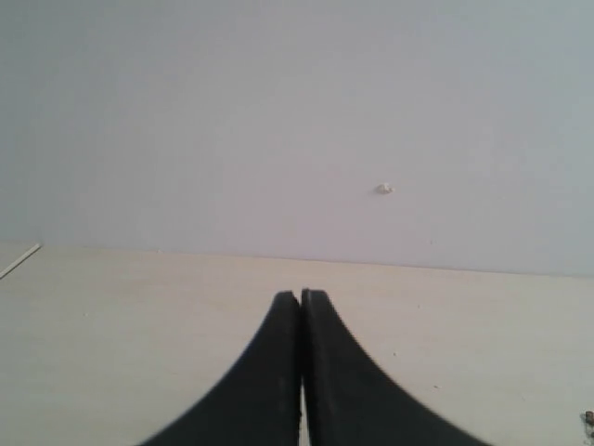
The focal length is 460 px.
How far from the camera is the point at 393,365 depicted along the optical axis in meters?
0.489

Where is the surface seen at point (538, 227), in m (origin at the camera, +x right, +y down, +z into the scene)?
(0.362, 0.037, 0.686)

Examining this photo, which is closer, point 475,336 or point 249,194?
point 475,336

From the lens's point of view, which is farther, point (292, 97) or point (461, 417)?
point (292, 97)

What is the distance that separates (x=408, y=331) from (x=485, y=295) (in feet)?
0.555

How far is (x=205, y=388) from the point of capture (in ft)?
1.436

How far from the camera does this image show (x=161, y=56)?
57.9 centimetres

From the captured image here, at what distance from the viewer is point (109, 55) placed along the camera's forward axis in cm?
57.8

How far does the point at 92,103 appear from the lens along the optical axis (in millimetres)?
605

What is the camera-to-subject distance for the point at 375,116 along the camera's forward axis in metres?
0.612

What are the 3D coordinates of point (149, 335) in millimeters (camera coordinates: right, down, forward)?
(-162, 148, 511)

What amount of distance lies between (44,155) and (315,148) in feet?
1.229

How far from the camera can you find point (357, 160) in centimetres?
64.0

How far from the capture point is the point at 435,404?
0.437 m

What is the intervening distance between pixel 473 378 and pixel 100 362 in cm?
38.2

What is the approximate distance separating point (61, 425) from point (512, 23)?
0.637m

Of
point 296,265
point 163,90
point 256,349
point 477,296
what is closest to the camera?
point 256,349

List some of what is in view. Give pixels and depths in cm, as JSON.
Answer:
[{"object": "pale wall", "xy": [279, 111], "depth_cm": 61.0}]
